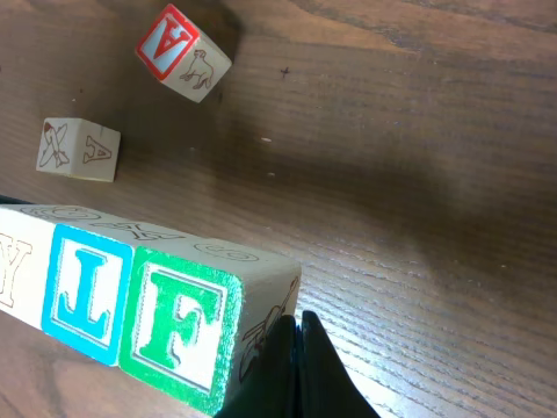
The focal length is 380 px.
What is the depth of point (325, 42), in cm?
18.0
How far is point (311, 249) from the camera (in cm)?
17.2
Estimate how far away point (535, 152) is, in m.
0.142
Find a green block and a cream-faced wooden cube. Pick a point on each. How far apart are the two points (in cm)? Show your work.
Green block: pixel (186, 296), depth ≈ 7.8 cm
Cream-faced wooden cube: pixel (182, 57), depth ≈ 17.4 cm
Gap in the image plane ≈ 9.2 cm
Depth gap = 17.4 - 7.8 = 9.6 cm
Straight-line distance = sqrt(gap in the image plane^2 + depth gap^2) = sqrt(9.2^2 + 9.6^2) = 13.3 cm
